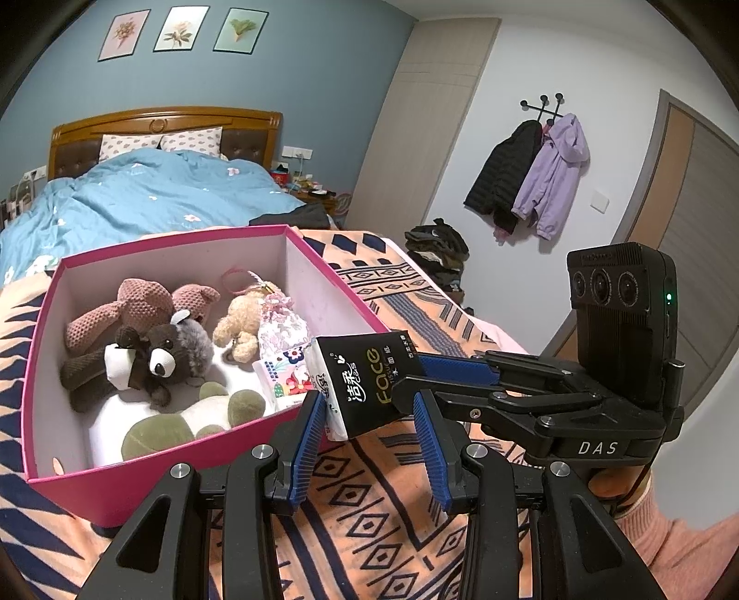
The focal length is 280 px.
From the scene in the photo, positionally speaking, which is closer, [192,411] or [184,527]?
[184,527]

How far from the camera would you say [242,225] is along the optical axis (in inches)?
33.36

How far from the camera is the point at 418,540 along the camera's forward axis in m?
0.198

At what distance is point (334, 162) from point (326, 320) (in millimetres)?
2294

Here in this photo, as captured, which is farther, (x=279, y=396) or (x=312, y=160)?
(x=312, y=160)

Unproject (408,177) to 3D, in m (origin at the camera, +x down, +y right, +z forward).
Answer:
(-1.105, 0.272, 1.902)

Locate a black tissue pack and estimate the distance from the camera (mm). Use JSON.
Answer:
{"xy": [365, 383], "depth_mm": 129}

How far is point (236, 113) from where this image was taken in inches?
54.41

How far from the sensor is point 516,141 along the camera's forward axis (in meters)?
1.187

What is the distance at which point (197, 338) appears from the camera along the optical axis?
0.731 feet

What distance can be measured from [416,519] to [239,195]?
129.3 cm

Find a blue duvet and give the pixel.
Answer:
(139, 198)

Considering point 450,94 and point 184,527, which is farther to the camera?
point 450,94

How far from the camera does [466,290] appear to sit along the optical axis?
172.3cm

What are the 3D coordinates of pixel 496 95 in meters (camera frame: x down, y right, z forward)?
(-1.439, 0.784, 1.214)

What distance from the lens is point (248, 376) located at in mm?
274

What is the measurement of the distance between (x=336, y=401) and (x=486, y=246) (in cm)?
168.2

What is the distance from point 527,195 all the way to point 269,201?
3.979 ft

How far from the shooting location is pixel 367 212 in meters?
2.300

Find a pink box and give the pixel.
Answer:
[69, 489]
